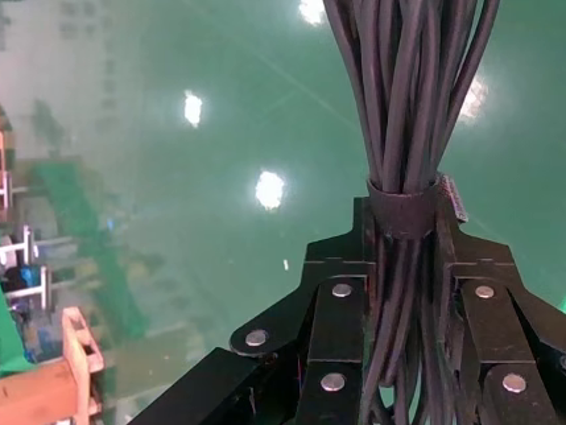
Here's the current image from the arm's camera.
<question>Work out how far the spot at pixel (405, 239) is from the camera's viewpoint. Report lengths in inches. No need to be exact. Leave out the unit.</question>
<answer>6</answer>
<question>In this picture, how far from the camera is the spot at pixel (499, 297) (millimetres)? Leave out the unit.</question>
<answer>114</answer>
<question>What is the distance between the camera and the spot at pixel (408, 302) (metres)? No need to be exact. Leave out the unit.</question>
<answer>0.15</answer>
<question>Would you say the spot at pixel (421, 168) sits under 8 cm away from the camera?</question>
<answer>nope</answer>
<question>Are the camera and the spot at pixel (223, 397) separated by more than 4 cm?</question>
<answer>yep</answer>
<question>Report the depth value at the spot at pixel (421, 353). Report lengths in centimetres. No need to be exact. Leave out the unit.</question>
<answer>16</answer>
